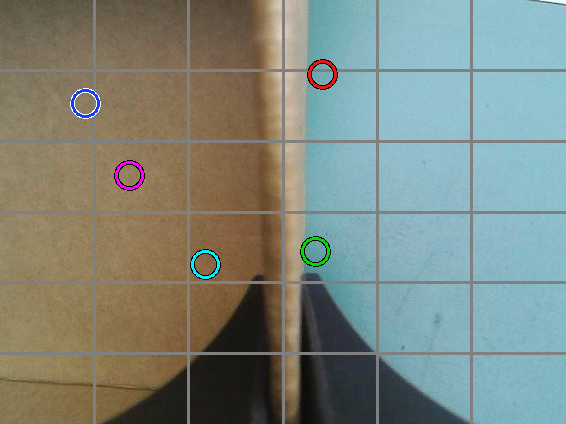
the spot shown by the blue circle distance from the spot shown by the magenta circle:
2.9 cm
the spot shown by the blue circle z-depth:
15.5 cm
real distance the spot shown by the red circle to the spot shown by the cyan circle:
35.1 cm
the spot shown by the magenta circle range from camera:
16.0 cm
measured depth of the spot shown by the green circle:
40.7 cm
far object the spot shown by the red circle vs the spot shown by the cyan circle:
the spot shown by the red circle
